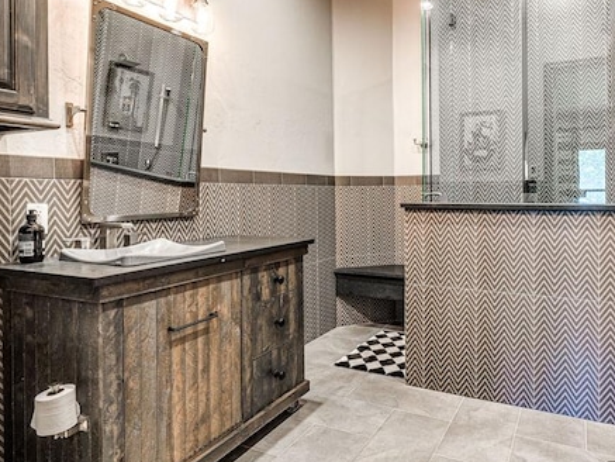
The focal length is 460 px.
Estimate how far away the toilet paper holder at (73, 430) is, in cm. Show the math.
Opposite edges: (55, 439), (87, 416)
Physical size ≈ 11.9 cm
Size in pixels = sqrt((87 - 55)^2 + (439 - 416)^2) = 39 px
Depth = focal length * physical size / size in pixels = 460 * 11.9 / 39 = 140.4 cm
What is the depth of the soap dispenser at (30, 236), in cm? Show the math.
Opposite edges: (31, 209), (30, 263)
Physical size ≈ 19.3 cm
Size in pixels = sqrt((31 - 30)^2 + (263 - 209)^2) = 54 px
Depth = focal length * physical size / size in pixels = 460 * 19.3 / 54 = 164.4 cm
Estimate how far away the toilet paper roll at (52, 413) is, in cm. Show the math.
Opposite edges: (55, 384), (55, 436)
Physical size ≈ 15.2 cm
Size in pixels = 436 - 384 = 52 px
Depth = focal length * physical size / size in pixels = 460 * 15.2 / 52 = 134.5 cm
